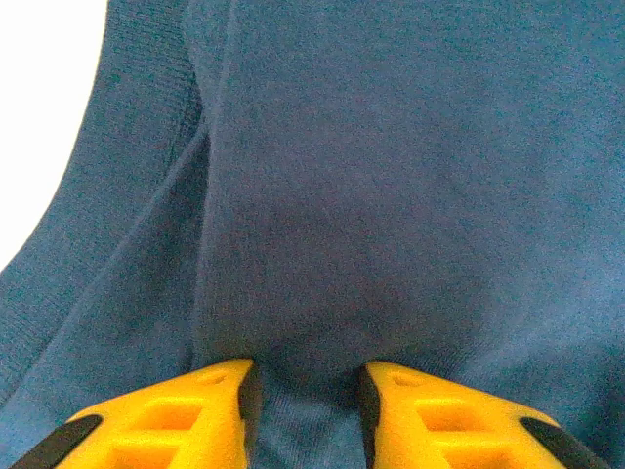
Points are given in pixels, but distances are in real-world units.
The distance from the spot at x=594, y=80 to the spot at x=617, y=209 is 3 centimetres.
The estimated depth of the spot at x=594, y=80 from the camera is 8 centimetres.
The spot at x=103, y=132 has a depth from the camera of 8 centimetres.
